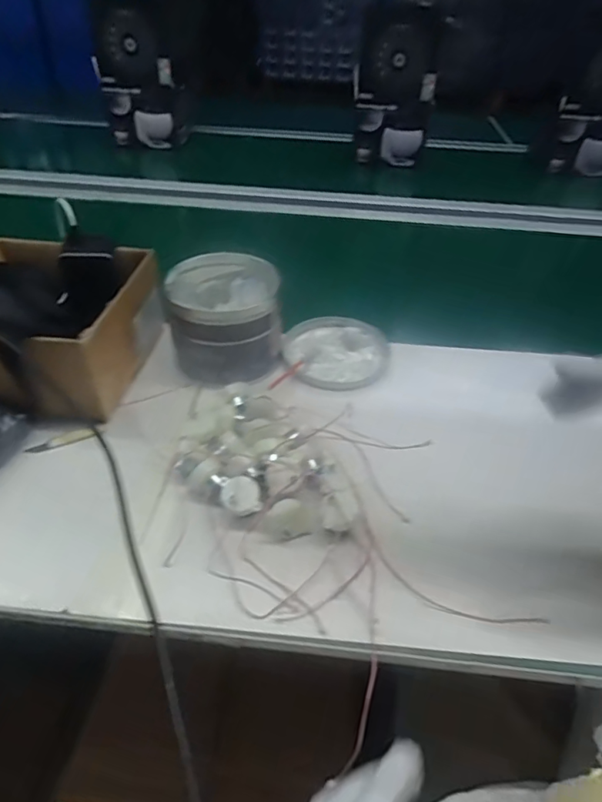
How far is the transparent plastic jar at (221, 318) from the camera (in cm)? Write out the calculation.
Edge pixels: (221, 252), (221, 385)
Actual size: about 15.8 cm
Apparent size = 385 - 252 = 133 px
Focal length: about 510 px
Depth = focal length * actual size / apparent size = 510 * 15.8 / 133 = 60.6 cm
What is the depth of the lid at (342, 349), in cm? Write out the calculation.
Edge pixels: (282, 353), (390, 353)
Actual size: about 13.5 cm
Apparent size = 390 - 282 = 108 px
Depth = focal length * actual size / apparent size = 510 * 13.5 / 108 = 63.8 cm
